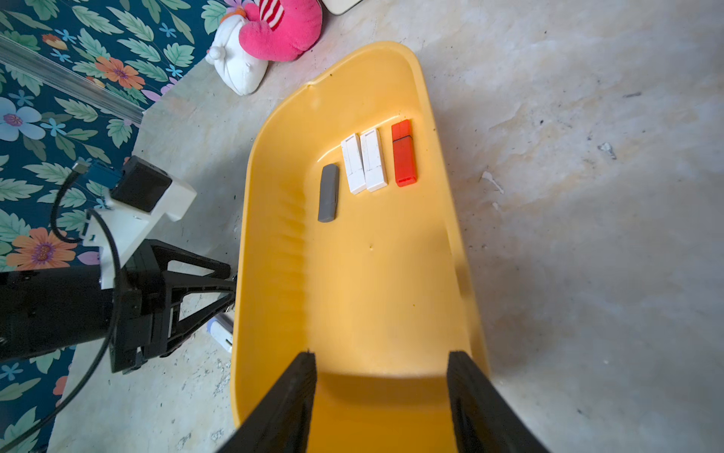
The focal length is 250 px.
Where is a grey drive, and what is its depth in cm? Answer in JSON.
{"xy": [328, 191], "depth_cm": 24.4}
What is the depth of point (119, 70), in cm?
59.8
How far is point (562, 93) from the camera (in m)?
0.170
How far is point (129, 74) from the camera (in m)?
0.610
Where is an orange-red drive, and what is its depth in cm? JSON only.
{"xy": [404, 153], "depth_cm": 20.9}
